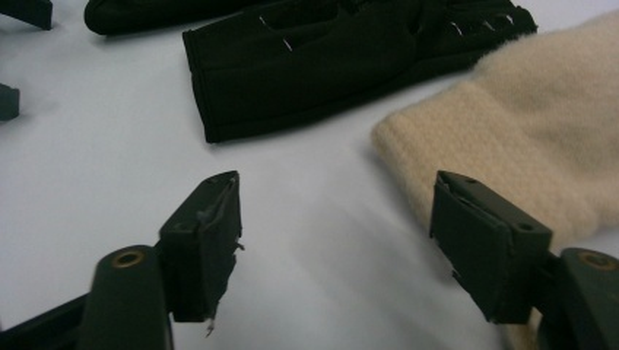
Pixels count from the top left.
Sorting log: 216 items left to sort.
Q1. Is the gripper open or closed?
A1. The gripper is open.

Q2. Say which is more distant from the camera: the cream cuff at pixel (511, 146) or pixel (518, 321).
A2. The cream cuff at pixel (511, 146).

Q3. What is the depth value of pixel (41, 292)? Measure in millimetres.
A3. 131 mm.

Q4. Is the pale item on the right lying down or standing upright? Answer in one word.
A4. Lying

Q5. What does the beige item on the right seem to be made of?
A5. It seems to be made of a soft, fuzzy fabric such as wool.

Q6. The cream cuff at pixel (511, 146) is how far from pixel (206, 254)? Measure in millimetres.
A6. 118 mm.

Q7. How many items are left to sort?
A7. 216 items

Q8. Camera distance of pixel (540, 225)? Measure in millimetres.
A8. 65 mm.

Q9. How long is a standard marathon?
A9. A standard marathon is about 42.2 kilometres long.

